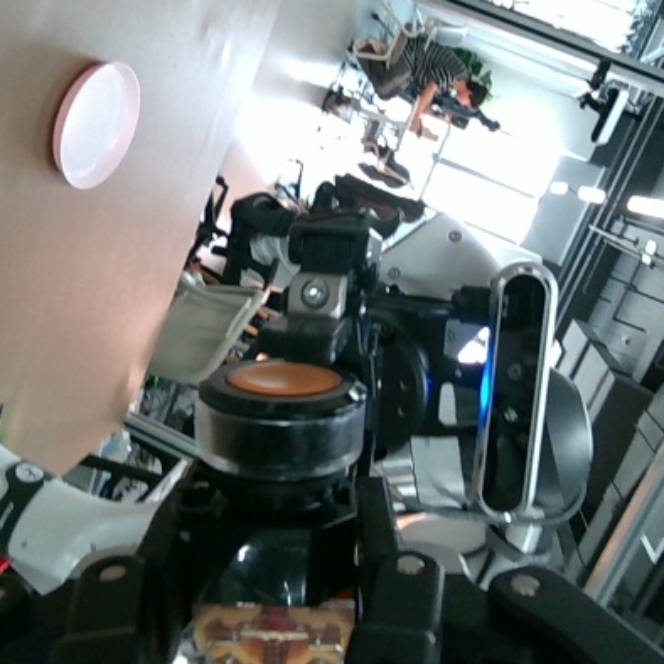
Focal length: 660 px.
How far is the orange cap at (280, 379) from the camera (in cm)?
15.3
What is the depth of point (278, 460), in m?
0.133
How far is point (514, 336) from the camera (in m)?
0.254
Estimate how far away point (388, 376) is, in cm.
27.3
